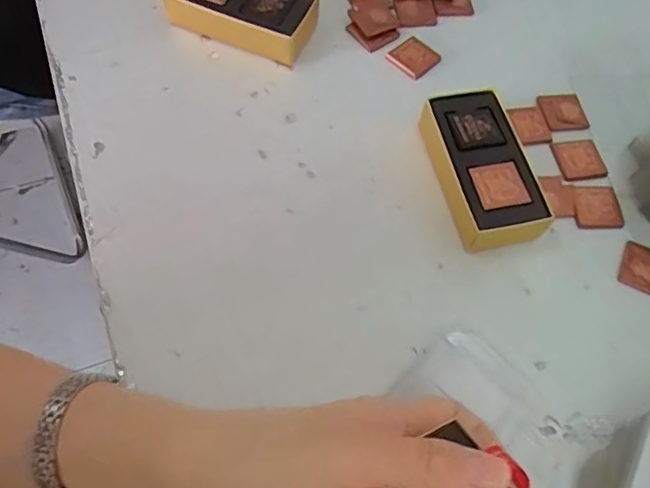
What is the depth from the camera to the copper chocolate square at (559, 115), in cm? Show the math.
Edges: (536, 98), (588, 127)
True size across the line of sight ≈ 4.7 cm
Apparent size = √((588 - 536)² + (127 - 98)²) = 60 px
Focal length ≈ 570 px
Depth = focal length × true size / apparent size = 570 × 4.7 / 60 = 44.6 cm
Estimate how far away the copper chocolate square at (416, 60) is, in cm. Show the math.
Edges: (385, 56), (440, 60)
True size across the line of sight ≈ 4.6 cm
Apparent size = √((440 - 385)² + (60 - 56)²) = 55 px
Depth = focal length × true size / apparent size = 570 × 4.6 / 55 = 47.7 cm
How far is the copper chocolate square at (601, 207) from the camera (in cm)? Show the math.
Edges: (574, 208), (620, 208)
True size across the line of sight ≈ 3.4 cm
Apparent size = 620 - 574 = 46 px
Depth = focal length × true size / apparent size = 570 × 3.4 / 46 = 42.1 cm
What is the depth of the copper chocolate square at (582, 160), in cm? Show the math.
Edges: (550, 144), (607, 175)
True size across the line of sight ≈ 4.9 cm
Apparent size = √((607 - 550)² + (175 - 144)²) = 65 px
Depth = focal length × true size / apparent size = 570 × 4.9 / 65 = 43.0 cm
